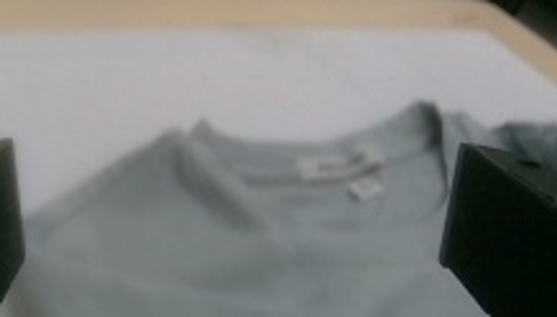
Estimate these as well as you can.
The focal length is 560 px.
Q: Which has the lower depth value, the spot at (461,136) or the spot at (376,295)?
a) the spot at (461,136)
b) the spot at (376,295)
A: b
Q: How much extra depth does the spot at (458,118) have over the spot at (146,272)?
a) 14 cm
b) 4 cm
c) 2 cm
d) 8 cm
A: a
Q: is the spot at (333,259) further away than 50 cm from cam
a) No
b) Yes
A: a
